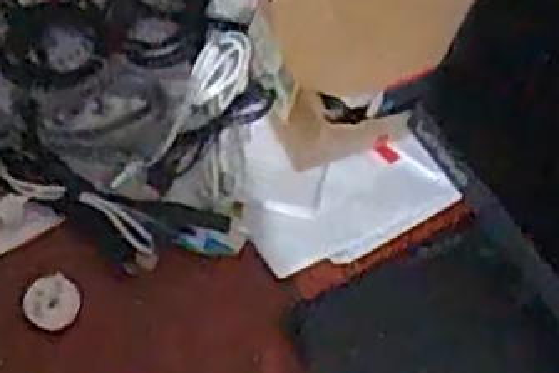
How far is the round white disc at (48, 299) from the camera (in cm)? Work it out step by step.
Endpoints: (57, 272), (56, 334)
True span ≈ 3.6 cm
Span in pixels = √((57 - 56)² + (334 - 272)²) = 62 px
Focal length ≈ 1090 px
Depth = focal length · true span / span in pixels = 1090 · 3.6 / 62 = 63.3 cm
